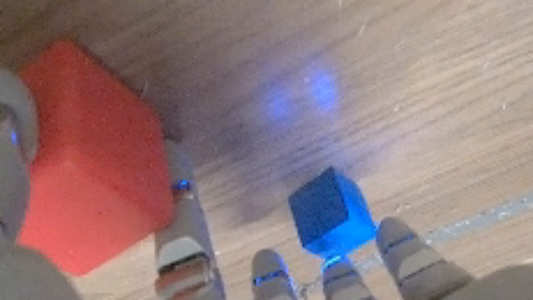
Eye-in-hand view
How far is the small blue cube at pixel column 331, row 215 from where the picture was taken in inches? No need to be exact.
8 inches
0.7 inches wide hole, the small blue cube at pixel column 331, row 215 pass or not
no
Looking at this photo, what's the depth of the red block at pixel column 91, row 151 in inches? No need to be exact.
5 inches
